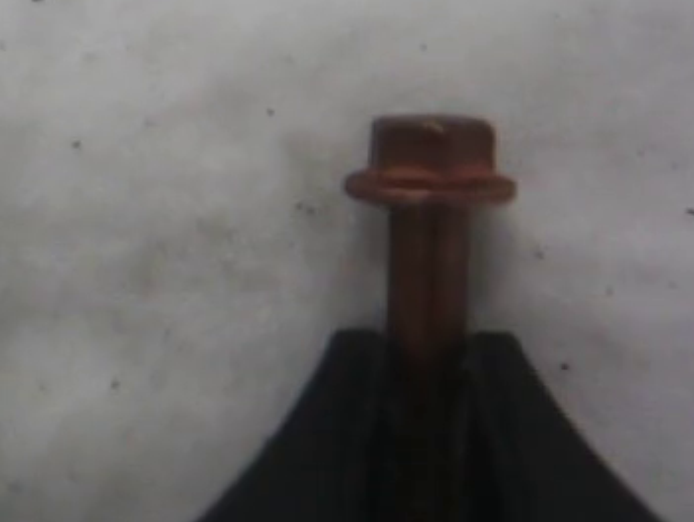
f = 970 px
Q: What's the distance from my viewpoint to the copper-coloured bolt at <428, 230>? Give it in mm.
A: 109 mm.
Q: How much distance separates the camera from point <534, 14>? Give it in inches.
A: 4.8 in.
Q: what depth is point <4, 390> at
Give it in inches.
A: 5.0 in.
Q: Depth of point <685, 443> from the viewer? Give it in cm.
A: 12.9 cm.
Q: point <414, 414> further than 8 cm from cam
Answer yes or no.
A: Yes.
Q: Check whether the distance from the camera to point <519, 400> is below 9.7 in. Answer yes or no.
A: Yes.
